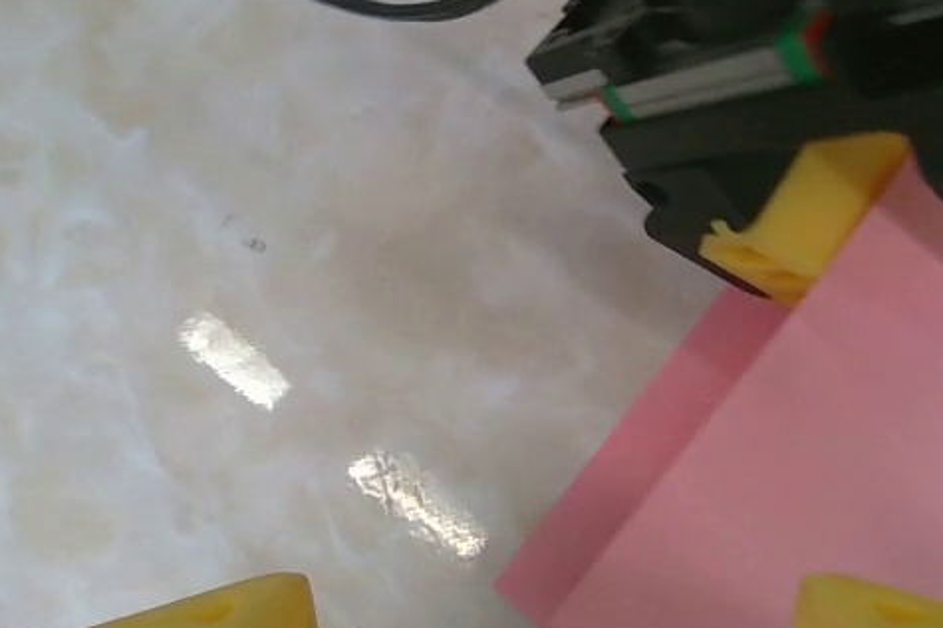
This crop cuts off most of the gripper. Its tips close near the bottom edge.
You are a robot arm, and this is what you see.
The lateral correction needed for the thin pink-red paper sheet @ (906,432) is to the right.
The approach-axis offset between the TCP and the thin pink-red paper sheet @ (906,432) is 2 in.
